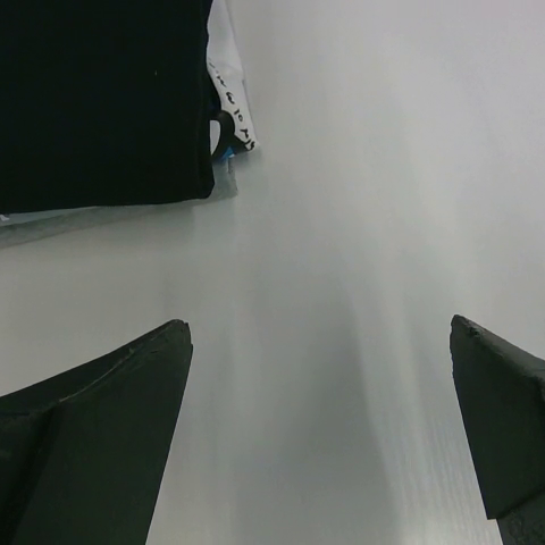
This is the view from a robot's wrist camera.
By how much should the gripper move forward to bring its tips level with the light blue t-shirt at x=229, y=117 in centimetres? Digits only.
Answer:
12.3
